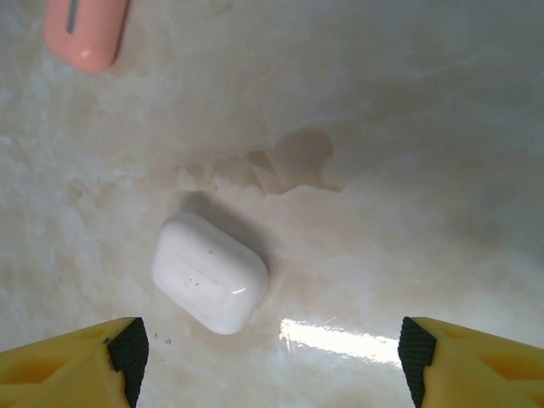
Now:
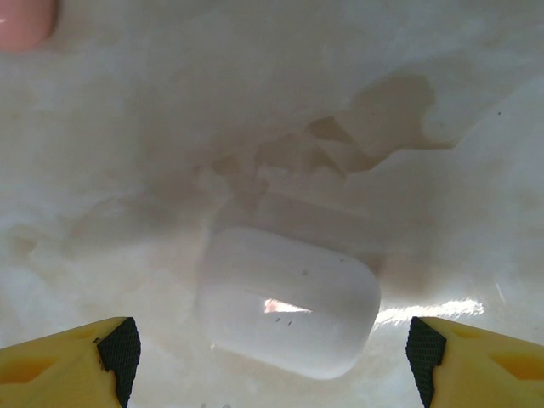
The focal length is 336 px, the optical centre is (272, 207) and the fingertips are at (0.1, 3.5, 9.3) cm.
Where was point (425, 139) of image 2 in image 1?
[322, 181]
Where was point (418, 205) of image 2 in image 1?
[311, 229]
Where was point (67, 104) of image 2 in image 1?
[115, 108]
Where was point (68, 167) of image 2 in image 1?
[108, 149]
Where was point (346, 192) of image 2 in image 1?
[265, 207]
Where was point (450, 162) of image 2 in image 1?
[337, 202]
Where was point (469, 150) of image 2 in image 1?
[351, 196]
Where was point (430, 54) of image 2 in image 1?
[333, 119]
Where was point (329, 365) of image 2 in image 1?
[222, 324]
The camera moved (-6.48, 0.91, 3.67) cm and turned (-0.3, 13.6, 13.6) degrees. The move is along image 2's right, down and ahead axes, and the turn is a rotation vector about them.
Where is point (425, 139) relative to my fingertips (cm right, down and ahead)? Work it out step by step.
In image 1: (322, 181)
Lens distortion: small
Without the rotation = (322, 181) rotated by (0.3, -13.6, -13.6) degrees = (235, 178)
Shift in x = 235 - 425 = -190 px
Pixels from centre = 235 - 272 = -37 px
Depth = (focal length * move right - pixels from centre * move ahead) / shift = (336 * (-6.48) - (-37) * 3.67) / (-190) = (-2177.28 - (-135.79)) / (-190) = -2041.49 / (-190) = 10.7 cm
Right of the camera = (x - centre x) * depth / focal length = (425 - 272) * 10.7 / 336 = 4.9 cm
Down from the camera = (y - centre y) * depth / focal length = (139 - 207) * 10.7 / 336 = -2.2 cm
From the fingertips = (right, down, depth) - fingertips = (4.9, -2.2, 10.7) - (0.1, 3.5, 9.3) = (4.8, -5.7, 1.4) cm
Would the fingertips close on that exact spot? no
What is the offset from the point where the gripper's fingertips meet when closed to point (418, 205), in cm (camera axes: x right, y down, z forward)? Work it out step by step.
In image 1: (311, 229)
Lens distortion: small
Without the rotation = (311, 229) rotated by (0.3, -13.6, -13.6) degrees = (236, 227)
Shift in x = 236 - 418 = -182 px
Pixels from centre = 236 - 272 = -36 px
Depth = (focal length * move right - pixels from centre * move ahead) / shift = (336 * (-6.48) - (-36) * 3.67) / (-182) = (-2177.28 - (-132.12)) / (-182) = -2045.16 / (-182) = 11.2 cm
Right of the camera = (x - centre x) * depth / focal length = (418 - 272) * 11.2 / 336 = 4.9 cm
Down from the camera = (y - centre y) * depth / focal length = (205 - 207) * 11.2 / 336 = -0.1 cm
From the fingertips = (right, down, depth) - fingertips = (4.9, -0.1, 11.2) - (0.1, 3.5, 9.3) = (4.8, -3.6, 1.9) cm
Would the fingertips close on that exact spot? no
